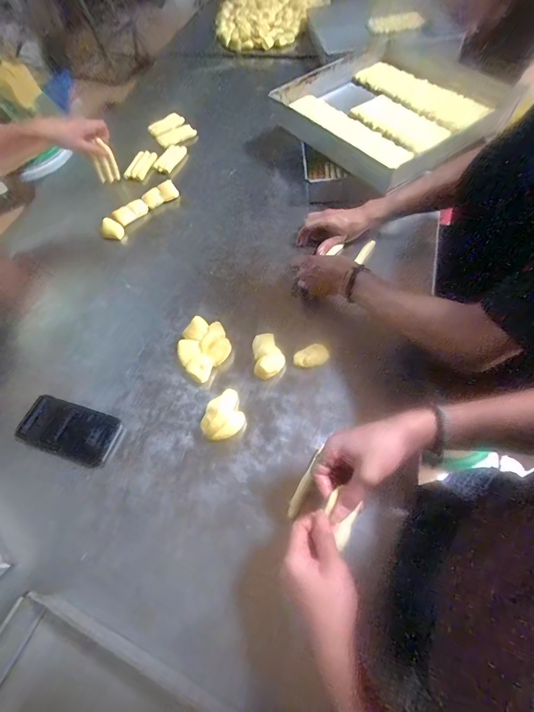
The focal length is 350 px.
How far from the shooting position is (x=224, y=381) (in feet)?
2.034

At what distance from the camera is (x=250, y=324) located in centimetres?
66.6

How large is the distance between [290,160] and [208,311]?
41.6 centimetres

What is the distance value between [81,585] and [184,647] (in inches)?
6.17

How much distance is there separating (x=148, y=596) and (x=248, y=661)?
0.149m

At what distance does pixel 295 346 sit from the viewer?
0.640 meters

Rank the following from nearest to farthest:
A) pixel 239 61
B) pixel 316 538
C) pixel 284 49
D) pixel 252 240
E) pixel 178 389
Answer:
pixel 316 538, pixel 178 389, pixel 252 240, pixel 284 49, pixel 239 61

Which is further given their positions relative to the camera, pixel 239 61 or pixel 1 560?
pixel 239 61

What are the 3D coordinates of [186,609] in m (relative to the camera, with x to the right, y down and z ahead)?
(-0.105, 0.329, 0.460)

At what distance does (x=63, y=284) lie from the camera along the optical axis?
34.10 inches

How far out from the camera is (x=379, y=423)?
40.0cm

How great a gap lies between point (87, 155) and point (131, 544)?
2.781 ft

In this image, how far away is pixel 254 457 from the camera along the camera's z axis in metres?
0.545

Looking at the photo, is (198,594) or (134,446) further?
(134,446)

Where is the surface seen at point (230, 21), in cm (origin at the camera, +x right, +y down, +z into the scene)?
(-13.4, -123.4, 131.2)

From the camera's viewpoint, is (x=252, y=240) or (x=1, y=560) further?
(x=252, y=240)

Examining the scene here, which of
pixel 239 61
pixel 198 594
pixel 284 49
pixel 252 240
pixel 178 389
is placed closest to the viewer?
pixel 198 594

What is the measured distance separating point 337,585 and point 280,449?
220 millimetres

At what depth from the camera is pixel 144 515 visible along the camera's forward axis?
1.687ft

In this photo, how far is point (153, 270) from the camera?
802 millimetres

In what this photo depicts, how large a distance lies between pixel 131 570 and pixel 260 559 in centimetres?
17.6

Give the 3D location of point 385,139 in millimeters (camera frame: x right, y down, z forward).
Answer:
(273, -499, 819)

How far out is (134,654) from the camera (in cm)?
43.6
